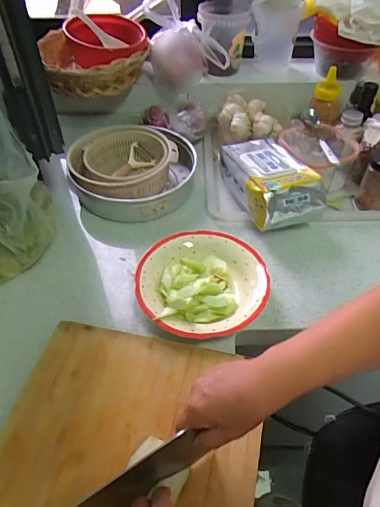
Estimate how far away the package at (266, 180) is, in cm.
76.0
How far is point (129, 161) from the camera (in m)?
0.76
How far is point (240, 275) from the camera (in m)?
0.60
